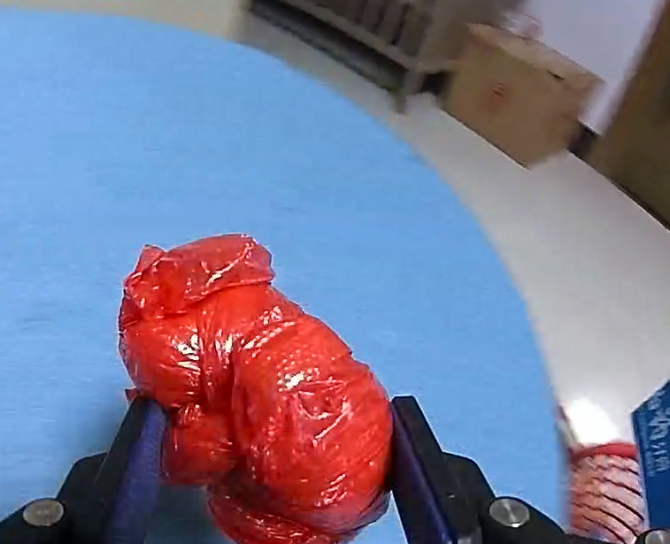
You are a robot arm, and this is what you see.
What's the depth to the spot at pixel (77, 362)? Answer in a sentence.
The z-distance from the camera to the spot at pixel (77, 362) is 24.5 centimetres.
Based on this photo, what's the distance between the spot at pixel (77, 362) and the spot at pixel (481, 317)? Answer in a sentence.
The real-world distance between the spot at pixel (77, 362) and the spot at pixel (481, 317) is approximately 24.7 centimetres.
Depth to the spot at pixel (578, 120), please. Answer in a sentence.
The photo places the spot at pixel (578, 120) at a depth of 208.4 centimetres.
